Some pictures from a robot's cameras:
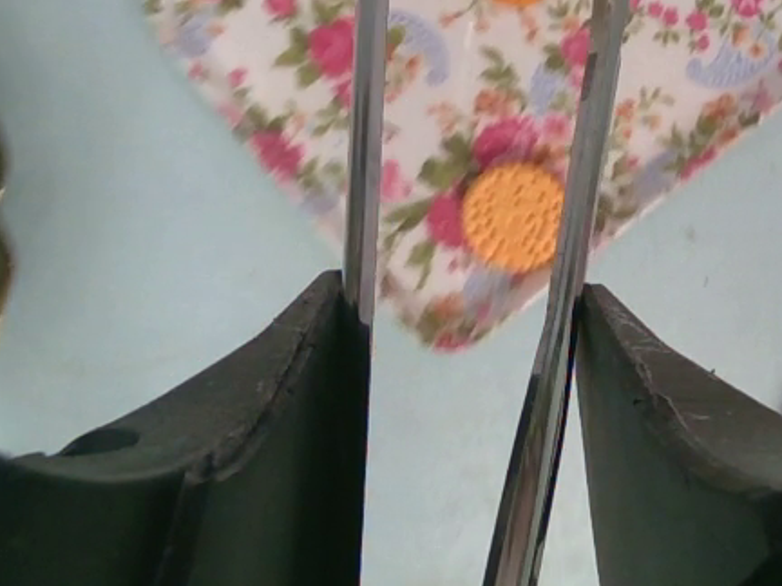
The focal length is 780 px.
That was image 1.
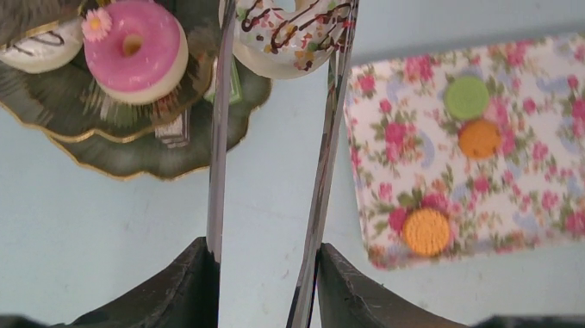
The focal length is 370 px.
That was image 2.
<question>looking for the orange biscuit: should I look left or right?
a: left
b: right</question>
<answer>b</answer>
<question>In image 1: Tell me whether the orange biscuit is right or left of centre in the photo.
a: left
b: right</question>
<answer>b</answer>
